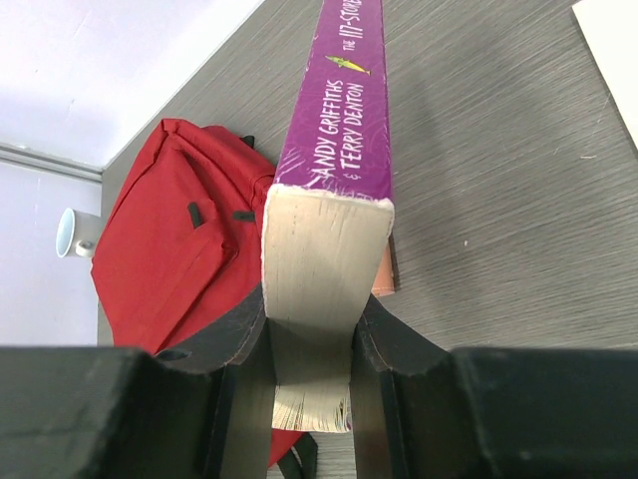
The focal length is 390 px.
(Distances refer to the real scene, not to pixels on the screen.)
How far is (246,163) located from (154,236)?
15.7cm

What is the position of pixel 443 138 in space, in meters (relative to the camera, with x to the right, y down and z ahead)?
(0.101, -0.083, 0.320)

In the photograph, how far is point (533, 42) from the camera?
0.28m

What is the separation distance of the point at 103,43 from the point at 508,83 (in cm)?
58.8

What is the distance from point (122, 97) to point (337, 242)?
0.76 meters

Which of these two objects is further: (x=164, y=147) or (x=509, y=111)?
(x=164, y=147)

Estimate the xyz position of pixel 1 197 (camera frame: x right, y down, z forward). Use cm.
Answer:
(-62.3, -8.2, 75.4)

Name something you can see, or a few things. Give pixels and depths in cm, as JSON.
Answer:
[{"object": "purple book", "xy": [344, 120], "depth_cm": 9.6}]

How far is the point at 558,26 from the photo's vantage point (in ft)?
0.89

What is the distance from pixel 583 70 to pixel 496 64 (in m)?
0.06

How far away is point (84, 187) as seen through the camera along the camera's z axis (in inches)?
34.57

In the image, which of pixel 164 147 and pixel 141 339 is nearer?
pixel 141 339

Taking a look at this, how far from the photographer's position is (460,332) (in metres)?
0.29

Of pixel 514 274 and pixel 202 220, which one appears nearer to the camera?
pixel 514 274

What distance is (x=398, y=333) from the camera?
3.60 inches

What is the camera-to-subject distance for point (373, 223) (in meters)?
0.08

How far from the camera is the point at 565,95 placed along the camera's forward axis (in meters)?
0.26

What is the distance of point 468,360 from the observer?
0.115 feet
